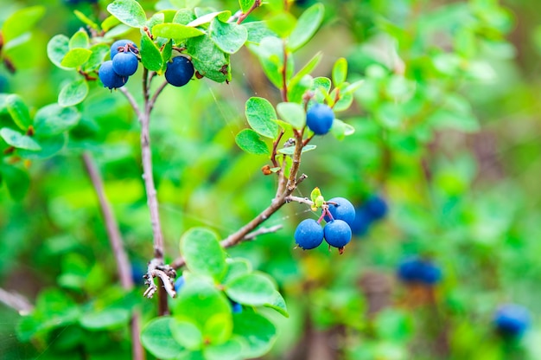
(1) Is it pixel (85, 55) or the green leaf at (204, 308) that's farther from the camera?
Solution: pixel (85, 55)
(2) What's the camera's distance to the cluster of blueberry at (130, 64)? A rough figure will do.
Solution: 281 millimeters
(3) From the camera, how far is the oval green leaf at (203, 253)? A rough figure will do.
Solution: 256 millimeters
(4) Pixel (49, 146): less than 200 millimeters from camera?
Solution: no
